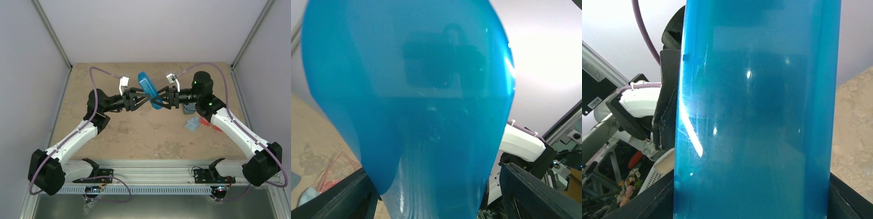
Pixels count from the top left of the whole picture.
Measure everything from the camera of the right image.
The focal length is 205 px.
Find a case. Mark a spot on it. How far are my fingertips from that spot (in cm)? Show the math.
Where the fingertips would meet: pixel (750, 175), depth ≈ 9.6 cm
Case: pixel (756, 110), depth ≈ 7.5 cm
Forward = object depth − fingertip depth = 7.5 − 9.6 = -2.1 cm
Right of the fingertips ≈ 0.2 cm
Down from the fingertips ≈ -3.1 cm
Distance = √(forward² + right² + down²) = √((-2.1)² + 0.2² + (-3.1)²) = 3.7 cm
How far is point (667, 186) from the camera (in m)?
0.073
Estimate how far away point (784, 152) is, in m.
0.076
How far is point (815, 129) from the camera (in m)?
0.076
